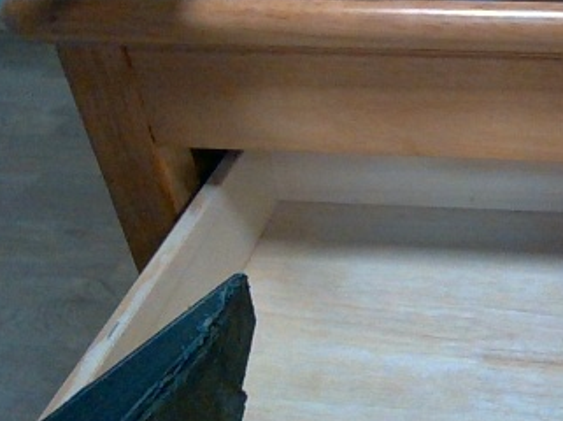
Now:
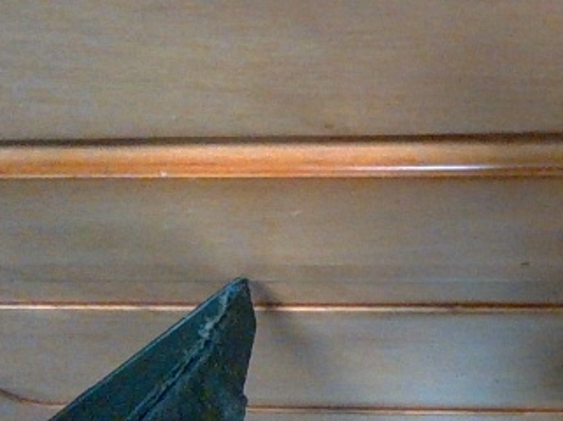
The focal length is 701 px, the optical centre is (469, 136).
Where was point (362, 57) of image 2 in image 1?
[428, 135]
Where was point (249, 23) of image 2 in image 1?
[410, 127]
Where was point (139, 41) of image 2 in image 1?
[389, 129]
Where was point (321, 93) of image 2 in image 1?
[419, 143]
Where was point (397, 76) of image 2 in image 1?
[434, 140]
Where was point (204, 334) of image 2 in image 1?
on the gripper
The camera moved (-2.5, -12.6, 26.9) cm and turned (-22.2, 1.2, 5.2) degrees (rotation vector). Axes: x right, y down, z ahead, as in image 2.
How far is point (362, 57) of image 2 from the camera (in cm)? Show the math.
In image 1: (428, 135)
Lens distortion: small
Corrected for the turn = (428, 135) rotated by (22.2, -1.2, -5.2) degrees = (396, -146)
Shift in y = -146 - 57 = -203 px
Pixels from centre = -146 - 136 = -282 px
Depth = (focal length * move down - pixels from centre * move ahead) / shift = (701 * (-12.6) - (-282) * 26.9) / (-203) = (-8832.6 - (-7585.8)) / (-203) = -1246.8 / (-203) = 6.1 cm
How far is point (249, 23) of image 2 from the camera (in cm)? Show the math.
In image 1: (410, 127)
Lens distortion: small
Corrected for the turn = (410, 127) rotated by (22.2, -1.2, -5.2) degrees = (376, -154)
Shift in y = -154 - 23 = -177 px
Pixels from centre = -154 - 136 = -290 px
Depth = (focal length * move down - pixels from centre * move ahead) / shift = (701 * (-12.6) - (-290) * 26.9) / (-177) = (-8832.6 - (-7801)) / (-177) = -1031.6 / (-177) = 5.8 cm
